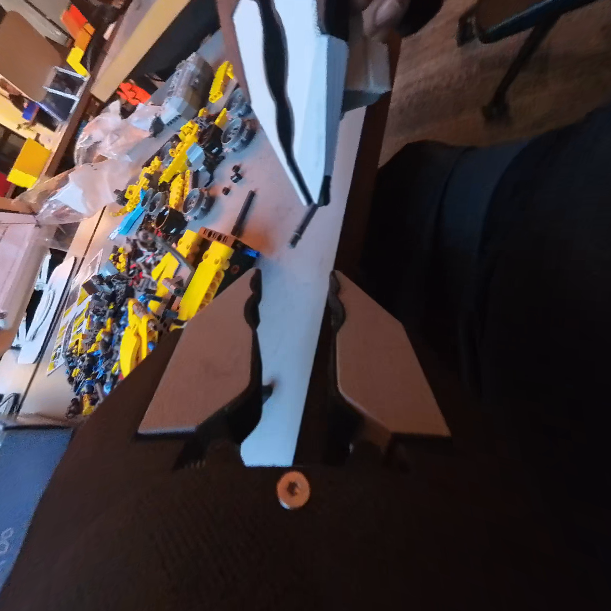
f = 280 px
Q1. What's the spatial distance between the surface at (299, 248) and the axle @ (300, 225), in inches? Answer in JSON.
A1. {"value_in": 1.5}

Q2. Is it the surface at (545, 66) or the axle @ (300, 225) that's closer to the camera? Answer in JSON.
A2. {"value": "axle @ (300, 225)"}

Q3. Estimate the distance that separates the surface at (429, 331) and the surface at (545, 66). Measure in inches. Answer in JSON.
A3. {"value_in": 41.7}

Q4. Between the surface at (299, 248) and the surface at (376, 322), which is at greater depth? Answer in JSON.
A4. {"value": "surface at (299, 248)"}

Q5. How far away does the surface at (376, 403) sit from the point where this was shot, in inches? Answer in JSON.
A5. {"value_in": 2.8}

Q6. does the surface at (429, 331) exceed 3.3 inches in distance from the camera
Answer in JSON.
A6. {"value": true}

Q7. What's the camera's distance to the surface at (549, 149), in inches? Answer in JSON.
A7. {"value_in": 6.9}

